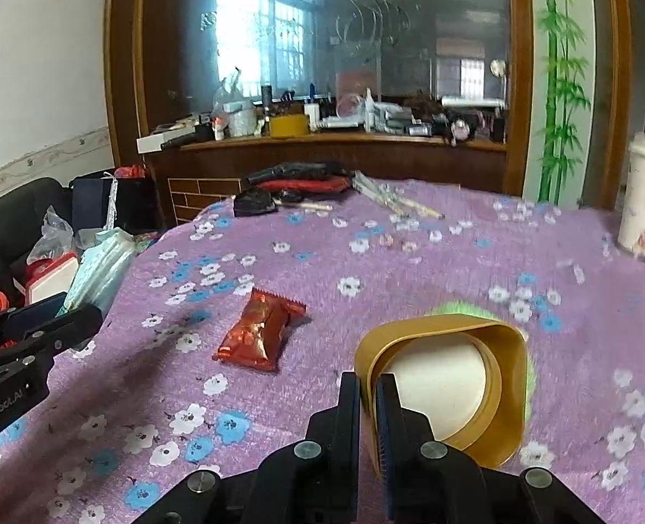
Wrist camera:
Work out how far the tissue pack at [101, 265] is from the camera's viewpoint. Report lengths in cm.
It's about 17.2 cm away.

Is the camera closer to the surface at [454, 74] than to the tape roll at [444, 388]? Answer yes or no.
no

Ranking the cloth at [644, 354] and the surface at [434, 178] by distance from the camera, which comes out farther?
It would be the surface at [434, 178].

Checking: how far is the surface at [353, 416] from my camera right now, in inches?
Maybe 3.6 in.

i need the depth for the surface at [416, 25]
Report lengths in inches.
Around 29.0 in.

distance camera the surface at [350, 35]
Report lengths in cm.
Looks like 82.0 cm.

